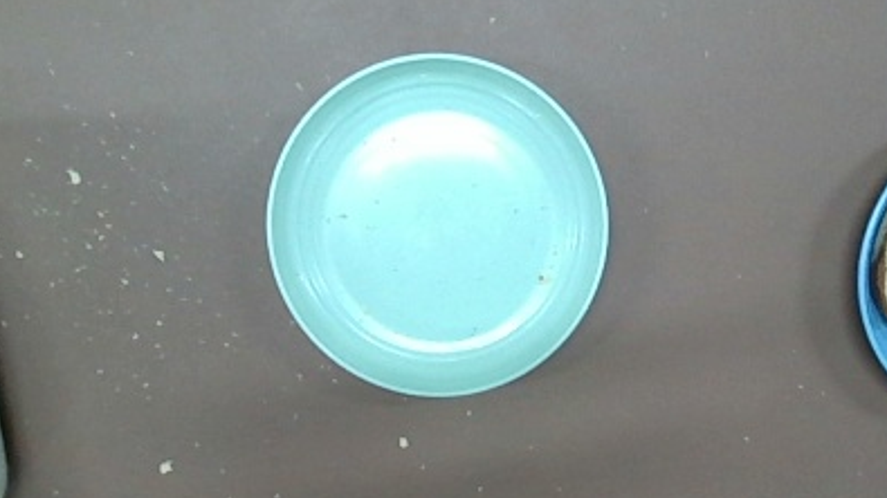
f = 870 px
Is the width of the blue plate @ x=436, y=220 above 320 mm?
no

